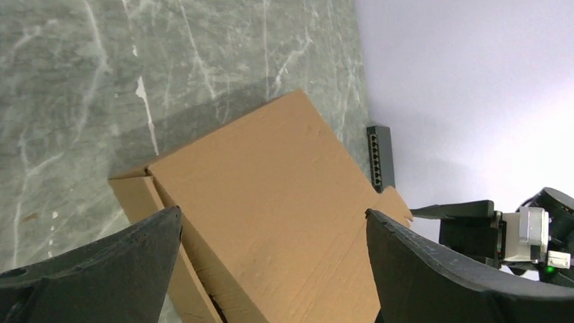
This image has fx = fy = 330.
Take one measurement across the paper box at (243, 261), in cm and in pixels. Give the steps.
True span: about 28.4 cm
Endpoints: (171, 300), (375, 192)
Apparent span = sqrt((375 - 171)^2 + (300 - 192)^2) = 231 px
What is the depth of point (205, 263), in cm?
27.4
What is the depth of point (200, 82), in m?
0.380
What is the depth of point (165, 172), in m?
0.261
